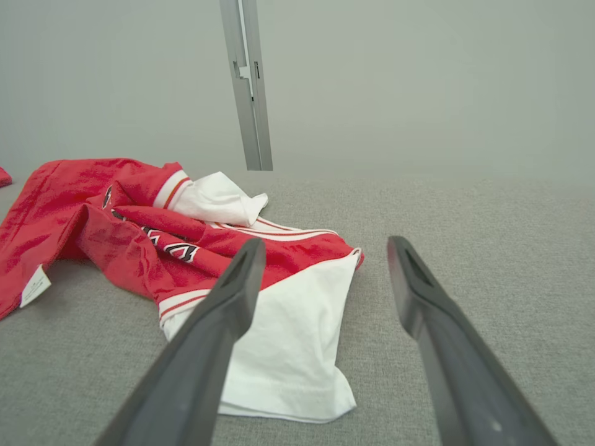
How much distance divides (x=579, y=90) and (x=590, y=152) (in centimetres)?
15.5

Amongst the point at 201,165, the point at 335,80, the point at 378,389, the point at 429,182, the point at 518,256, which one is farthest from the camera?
the point at 201,165

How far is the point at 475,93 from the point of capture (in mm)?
644

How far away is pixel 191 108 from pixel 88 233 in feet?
1.93

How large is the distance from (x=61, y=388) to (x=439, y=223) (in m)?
0.36

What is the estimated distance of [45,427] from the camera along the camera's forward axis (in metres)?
0.19

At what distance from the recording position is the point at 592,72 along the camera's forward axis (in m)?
0.58

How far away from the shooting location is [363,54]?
64.7 centimetres

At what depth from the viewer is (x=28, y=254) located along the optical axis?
28.2 cm

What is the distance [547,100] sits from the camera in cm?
62.4

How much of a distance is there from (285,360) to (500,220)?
0.961 ft

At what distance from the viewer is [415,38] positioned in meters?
0.61

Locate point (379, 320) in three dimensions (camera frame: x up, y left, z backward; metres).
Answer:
(-0.074, -0.063, -0.230)

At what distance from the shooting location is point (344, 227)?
12.99 inches

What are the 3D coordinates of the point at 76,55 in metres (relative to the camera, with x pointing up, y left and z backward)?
(0.415, 0.546, -0.761)

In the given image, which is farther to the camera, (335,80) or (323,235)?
(335,80)

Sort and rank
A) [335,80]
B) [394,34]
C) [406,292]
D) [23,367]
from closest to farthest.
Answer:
[406,292] → [23,367] → [394,34] → [335,80]

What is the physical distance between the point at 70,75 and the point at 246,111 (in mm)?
471

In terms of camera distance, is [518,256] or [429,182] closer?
[518,256]

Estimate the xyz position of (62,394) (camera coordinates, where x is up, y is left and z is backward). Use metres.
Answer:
(-0.113, 0.155, -0.203)

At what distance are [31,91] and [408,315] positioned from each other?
1133mm

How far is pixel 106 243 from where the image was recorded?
27.8cm

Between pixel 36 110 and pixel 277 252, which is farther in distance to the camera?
pixel 36 110
